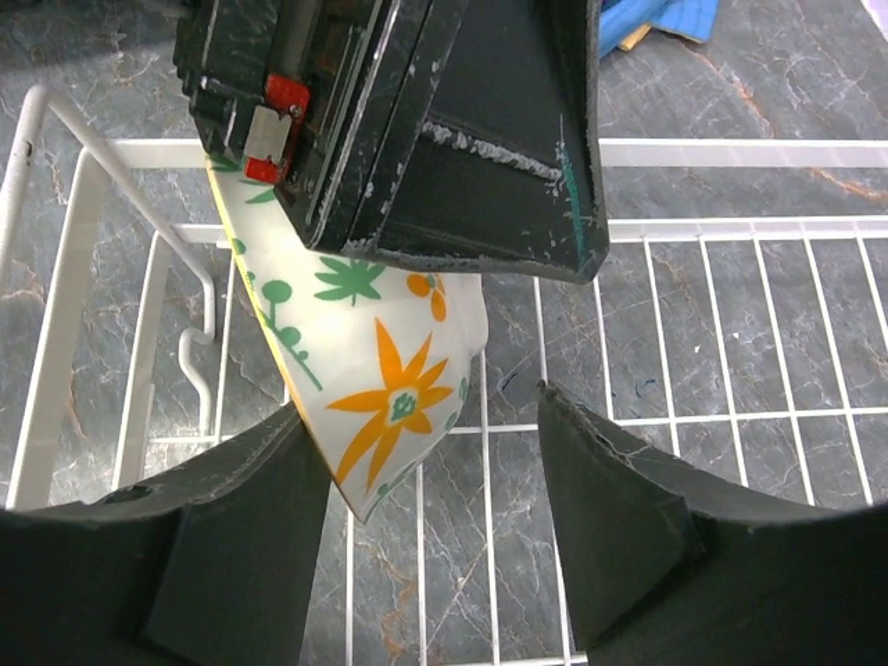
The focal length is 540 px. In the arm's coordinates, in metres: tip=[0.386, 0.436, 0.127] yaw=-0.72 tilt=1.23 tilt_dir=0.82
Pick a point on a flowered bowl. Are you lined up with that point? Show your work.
Flowered bowl: pixel (375, 343)
Spot straight below the gripper: (437, 395)
Error right in the picture ≈ -0.017 m
Error up in the picture ≈ 0.004 m
Picture right, in the arm's axes = (cos(yaw), sin(yaw)) = (cos(-0.72), sin(-0.72)) = (0.752, -0.659)
Picture up, in the arm's axes = (-sin(yaw), cos(yaw)) = (0.659, 0.752)
Move = error right * picture right + error up * picture up = -0.017 * (0.752, -0.659) + 0.004 * (0.659, 0.752) = (-0.010, 0.014) m
New position = tip + move = (0.386, 0.436) + (-0.010, 0.014) = (0.376, 0.450) m
Distance to move = sqrt((-0.010)^2 + 0.014^2) = 0.017 m
Lined up (within 0.02 m)? 0.017 < 0.02, so yes
